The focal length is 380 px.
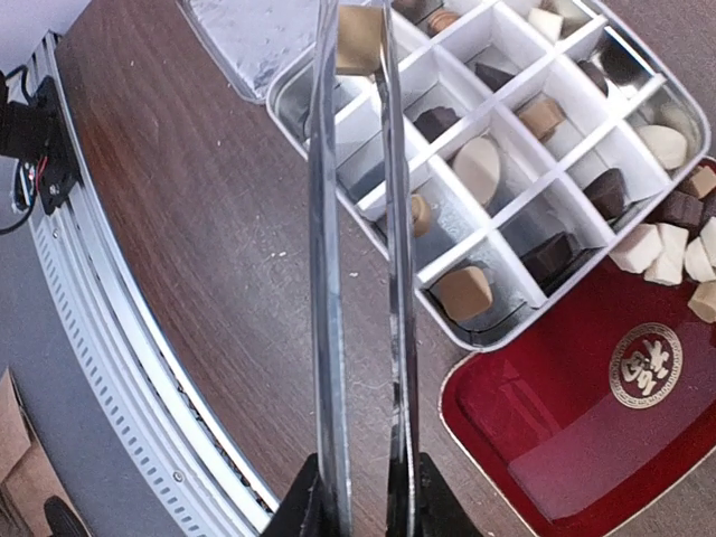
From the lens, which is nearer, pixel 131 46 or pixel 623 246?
pixel 623 246

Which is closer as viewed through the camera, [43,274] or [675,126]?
[675,126]

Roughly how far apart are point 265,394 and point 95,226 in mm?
230

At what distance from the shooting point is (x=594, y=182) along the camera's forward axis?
189 millimetres

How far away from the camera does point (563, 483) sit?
197 mm

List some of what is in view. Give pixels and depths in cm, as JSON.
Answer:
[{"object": "tan chocolate cube", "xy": [358, 39], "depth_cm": 9.9}]

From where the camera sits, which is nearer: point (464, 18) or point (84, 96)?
point (464, 18)

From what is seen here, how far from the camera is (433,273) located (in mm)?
172

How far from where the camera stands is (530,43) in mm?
163

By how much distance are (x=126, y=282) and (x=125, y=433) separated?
145mm

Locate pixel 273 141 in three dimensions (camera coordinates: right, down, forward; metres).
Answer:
(-0.062, -0.086, 0.250)

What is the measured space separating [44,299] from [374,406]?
0.38 m

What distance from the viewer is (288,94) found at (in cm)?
19.8

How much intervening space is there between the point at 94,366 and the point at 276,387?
20.8 centimetres

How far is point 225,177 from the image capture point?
0.26 metres

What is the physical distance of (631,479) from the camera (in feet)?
0.60

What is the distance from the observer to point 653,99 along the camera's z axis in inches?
6.44

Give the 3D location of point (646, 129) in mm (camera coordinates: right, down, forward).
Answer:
(168, -81, 172)
